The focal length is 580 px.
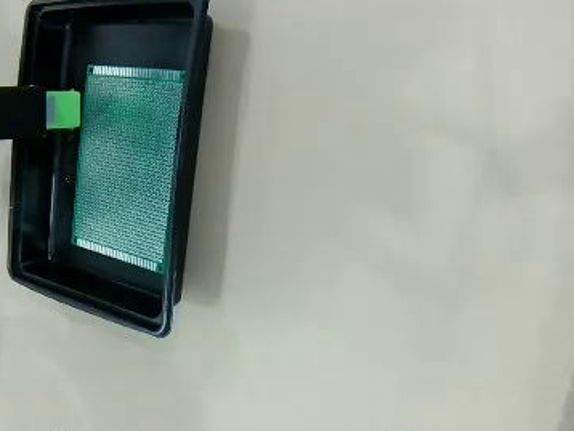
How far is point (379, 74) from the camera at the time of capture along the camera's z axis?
0.270 m

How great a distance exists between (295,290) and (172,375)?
10.6 cm

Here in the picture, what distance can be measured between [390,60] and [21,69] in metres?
0.228

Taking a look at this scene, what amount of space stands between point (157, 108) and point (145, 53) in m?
0.036

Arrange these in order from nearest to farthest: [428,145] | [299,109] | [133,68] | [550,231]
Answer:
[550,231] < [428,145] < [299,109] < [133,68]

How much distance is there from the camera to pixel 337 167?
11.16 inches

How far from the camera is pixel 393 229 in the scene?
0.274m

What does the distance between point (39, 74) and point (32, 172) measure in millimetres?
65

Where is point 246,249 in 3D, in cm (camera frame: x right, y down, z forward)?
(-2.2, 1.8, 31.0)

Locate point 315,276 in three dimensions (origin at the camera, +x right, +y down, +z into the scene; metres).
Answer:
(0.015, 0.031, 0.294)

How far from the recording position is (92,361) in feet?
1.226

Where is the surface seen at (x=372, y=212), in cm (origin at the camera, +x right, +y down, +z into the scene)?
(4.2, -0.2, 27.7)

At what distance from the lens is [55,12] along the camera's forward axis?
0.326m

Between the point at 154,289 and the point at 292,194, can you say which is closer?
the point at 292,194

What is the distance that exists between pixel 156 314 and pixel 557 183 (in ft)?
0.716

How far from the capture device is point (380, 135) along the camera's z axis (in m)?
0.272

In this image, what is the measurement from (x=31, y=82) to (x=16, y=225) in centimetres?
9.5

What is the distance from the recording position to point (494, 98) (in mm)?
247

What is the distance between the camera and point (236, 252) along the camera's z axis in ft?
1.028

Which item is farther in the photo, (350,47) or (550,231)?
(350,47)

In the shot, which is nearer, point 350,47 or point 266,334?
point 350,47

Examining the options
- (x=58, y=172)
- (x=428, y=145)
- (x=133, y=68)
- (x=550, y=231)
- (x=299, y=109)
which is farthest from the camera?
(x=58, y=172)

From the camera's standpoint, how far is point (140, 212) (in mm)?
340
